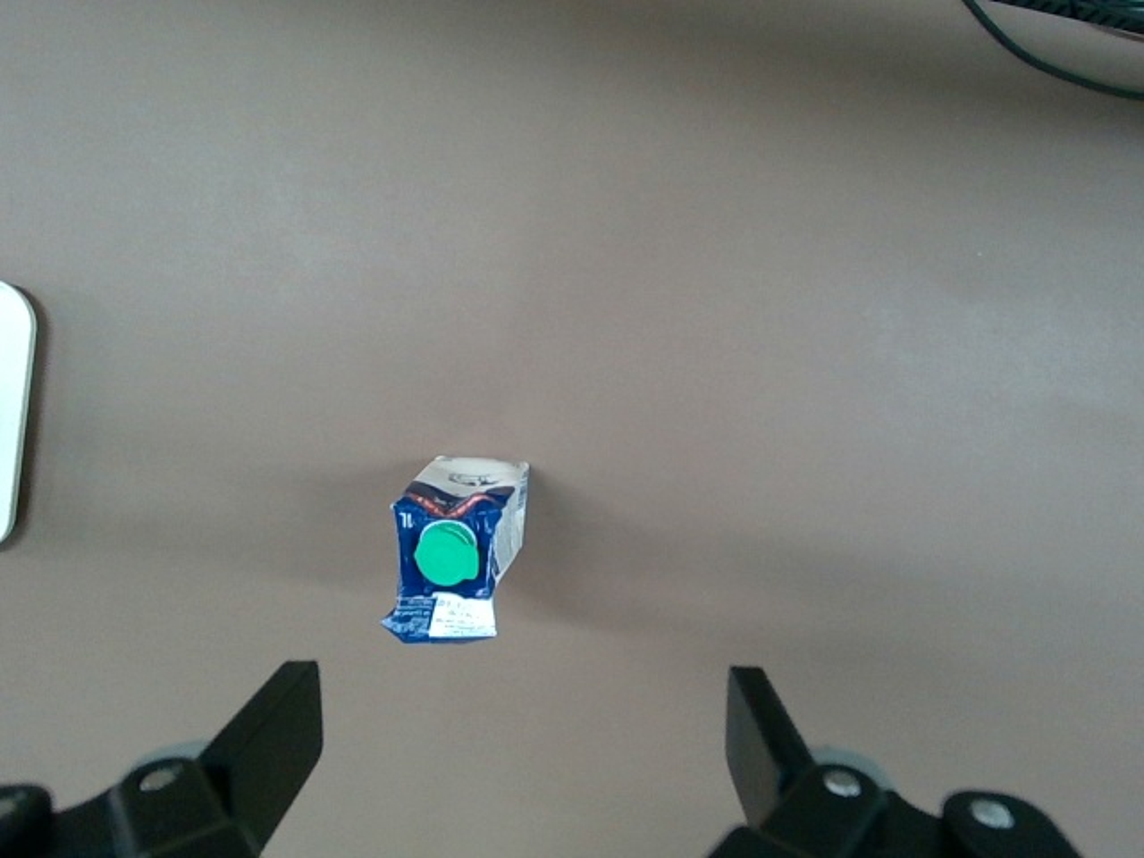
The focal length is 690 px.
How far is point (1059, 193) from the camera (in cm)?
53.9
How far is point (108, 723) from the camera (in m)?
0.576
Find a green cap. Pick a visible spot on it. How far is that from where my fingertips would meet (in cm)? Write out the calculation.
Where the fingertips would meet: at (530, 683), depth ~ 16.4 cm
Green cap: at (447, 555), depth ~ 36.7 cm
Forward = object depth - fingertip depth = 36.7 - 16.4 = 20.3 cm
Right of the fingertips ~ -5.8 cm
Down from the fingertips ~ 0.6 cm
Distance = sqrt(forward**2 + right**2 + down**2) = sqrt(20.3**2 + (-5.8)**2 + 0.6**2) = 21.1 cm
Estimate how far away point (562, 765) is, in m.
0.582
